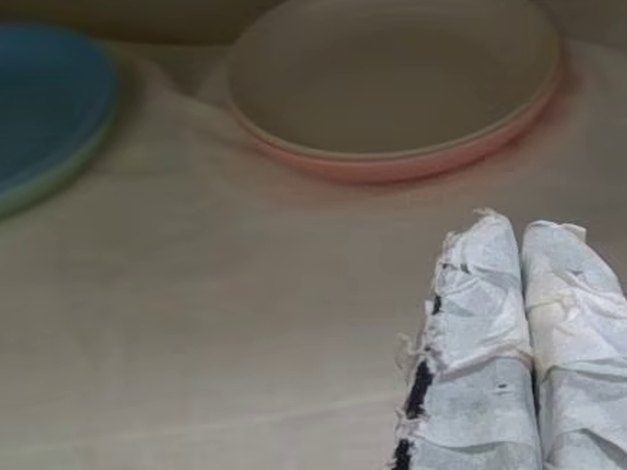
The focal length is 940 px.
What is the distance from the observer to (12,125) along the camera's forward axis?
635 millimetres

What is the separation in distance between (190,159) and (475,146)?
172 millimetres

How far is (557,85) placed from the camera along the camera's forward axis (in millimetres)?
536

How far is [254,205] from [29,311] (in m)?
0.132

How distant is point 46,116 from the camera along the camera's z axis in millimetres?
632

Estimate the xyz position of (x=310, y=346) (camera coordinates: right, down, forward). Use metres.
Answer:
(0.000, 0.057, 0.472)

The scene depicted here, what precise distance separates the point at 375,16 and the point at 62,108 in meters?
0.211

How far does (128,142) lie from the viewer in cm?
60.0

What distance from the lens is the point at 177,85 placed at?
2.134 ft

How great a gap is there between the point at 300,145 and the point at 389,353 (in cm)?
14.3

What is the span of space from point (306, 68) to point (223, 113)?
6.2 cm

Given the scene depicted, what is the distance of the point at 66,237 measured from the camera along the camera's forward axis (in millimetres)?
543

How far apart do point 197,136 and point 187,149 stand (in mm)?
11

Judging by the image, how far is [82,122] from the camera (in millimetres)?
602

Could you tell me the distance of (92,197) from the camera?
564mm

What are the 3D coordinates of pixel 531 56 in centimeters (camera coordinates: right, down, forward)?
(13.4, -10.9, 56.3)

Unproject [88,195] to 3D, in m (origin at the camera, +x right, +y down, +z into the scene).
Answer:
(-0.128, -0.022, 0.565)

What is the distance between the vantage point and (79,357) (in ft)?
1.635
